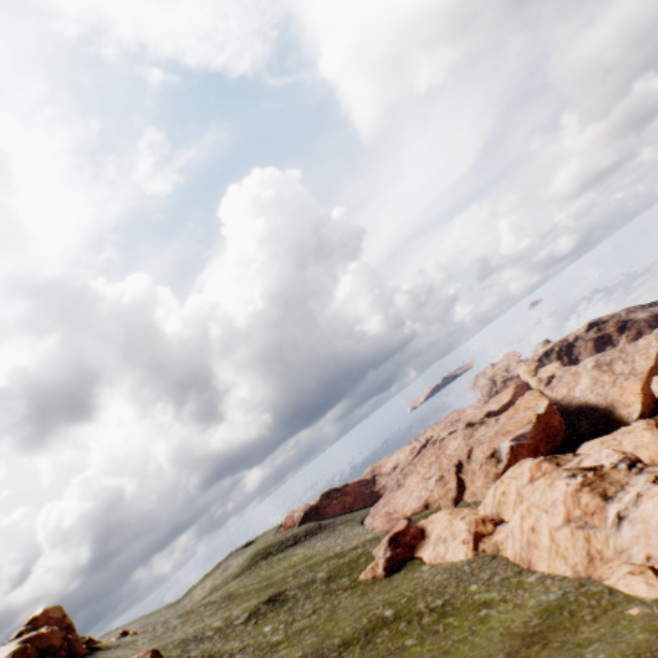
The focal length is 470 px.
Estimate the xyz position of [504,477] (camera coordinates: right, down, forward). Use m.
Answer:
(19.97, 17.38, 53.52)

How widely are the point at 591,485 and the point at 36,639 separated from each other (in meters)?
52.5

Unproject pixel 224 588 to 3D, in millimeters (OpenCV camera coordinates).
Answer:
(-16681, 41610, 72390)

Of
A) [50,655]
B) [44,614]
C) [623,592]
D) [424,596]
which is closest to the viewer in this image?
[623,592]

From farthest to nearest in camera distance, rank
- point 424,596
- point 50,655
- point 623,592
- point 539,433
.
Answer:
point 539,433
point 50,655
point 424,596
point 623,592

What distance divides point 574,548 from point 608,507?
154 inches

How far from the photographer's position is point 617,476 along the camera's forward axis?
3431 centimetres

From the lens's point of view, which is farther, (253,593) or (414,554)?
(253,593)

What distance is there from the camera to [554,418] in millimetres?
77439

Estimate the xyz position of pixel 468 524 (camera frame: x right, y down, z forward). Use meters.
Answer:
(14.32, 20.45, 47.76)

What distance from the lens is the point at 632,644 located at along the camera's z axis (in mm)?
21351

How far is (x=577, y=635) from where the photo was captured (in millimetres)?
23993

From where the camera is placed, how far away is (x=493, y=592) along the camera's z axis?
34.5 metres

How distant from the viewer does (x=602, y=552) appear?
3152 centimetres

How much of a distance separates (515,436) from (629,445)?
1795 cm

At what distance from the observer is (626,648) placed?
2112 centimetres

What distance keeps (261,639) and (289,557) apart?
1408 inches

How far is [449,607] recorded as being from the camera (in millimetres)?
34522

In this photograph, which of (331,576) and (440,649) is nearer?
(440,649)

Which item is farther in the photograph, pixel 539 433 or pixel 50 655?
pixel 539 433

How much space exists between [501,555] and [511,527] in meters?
2.80

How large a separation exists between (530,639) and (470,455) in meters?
54.6

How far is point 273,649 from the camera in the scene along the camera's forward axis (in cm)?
3900
